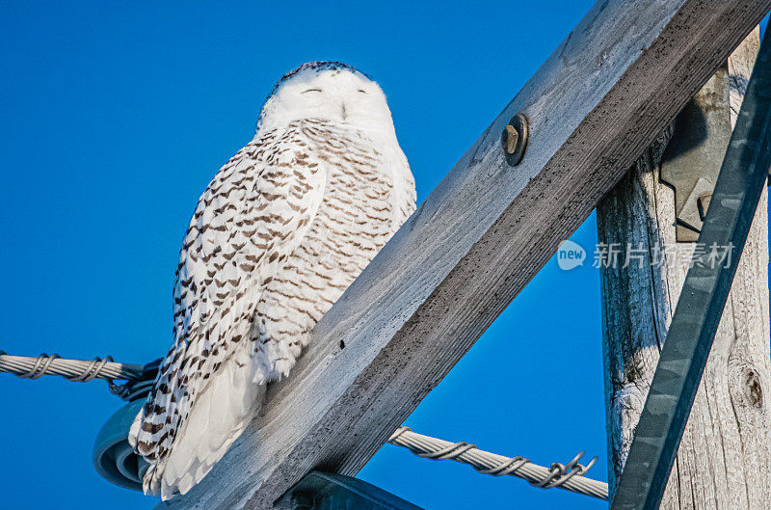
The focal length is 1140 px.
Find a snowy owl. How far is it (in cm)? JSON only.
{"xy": [272, 262], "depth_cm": 147.9}
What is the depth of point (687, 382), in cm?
90.3
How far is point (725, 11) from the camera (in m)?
0.943
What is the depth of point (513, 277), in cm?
108.0
